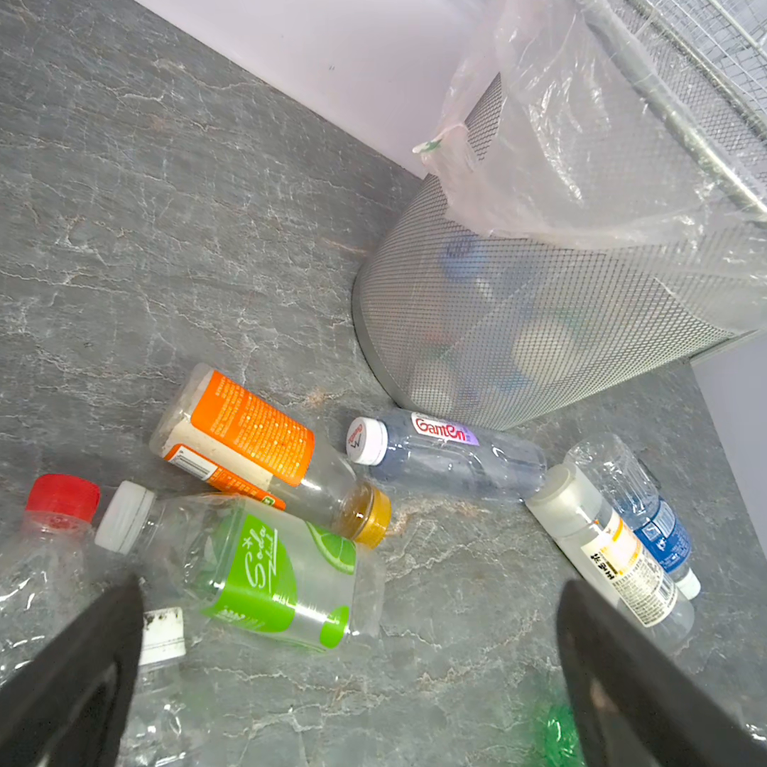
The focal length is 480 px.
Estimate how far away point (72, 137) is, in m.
0.39
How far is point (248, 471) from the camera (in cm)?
28.2
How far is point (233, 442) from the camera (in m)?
0.28
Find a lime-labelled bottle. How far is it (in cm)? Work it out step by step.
Location: (269, 574)
Opposite edges: (104, 513), (380, 610)
Apparent size = sqrt((380 - 104)**2 + (610 - 513)**2) = 293 px
Physical size ~ 16.2 cm
Depth = focal length * physical size / apparent size = 480 * 16.2 / 293 = 26.5 cm
